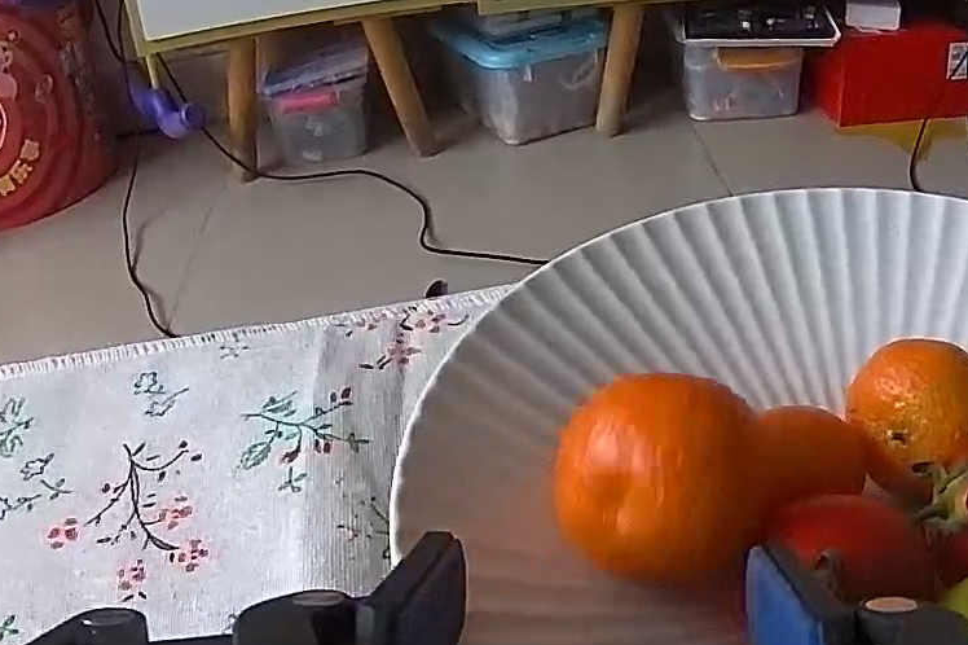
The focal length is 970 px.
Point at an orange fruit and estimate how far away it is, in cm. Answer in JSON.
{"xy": [659, 465], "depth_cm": 17.1}
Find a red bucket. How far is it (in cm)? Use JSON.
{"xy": [4, 79], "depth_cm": 94.6}
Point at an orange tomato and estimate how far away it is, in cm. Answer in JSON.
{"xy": [810, 447], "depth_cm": 19.5}
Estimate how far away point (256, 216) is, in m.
1.015
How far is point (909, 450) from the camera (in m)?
0.201
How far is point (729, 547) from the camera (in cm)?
17.3
